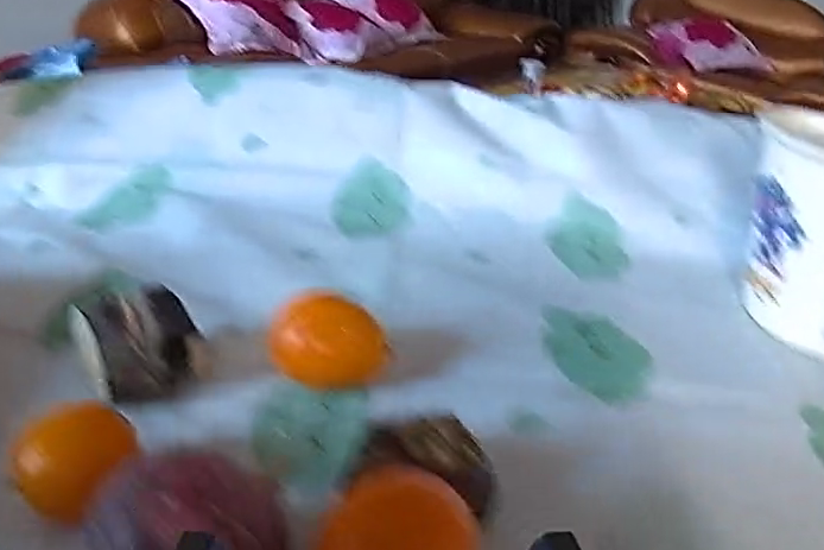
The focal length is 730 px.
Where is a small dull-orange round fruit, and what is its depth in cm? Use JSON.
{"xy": [328, 343], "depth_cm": 25.4}
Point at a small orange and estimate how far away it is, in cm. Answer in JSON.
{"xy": [64, 451], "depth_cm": 19.4}
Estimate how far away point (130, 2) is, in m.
2.335
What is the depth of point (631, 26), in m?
3.345
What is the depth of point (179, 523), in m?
0.151
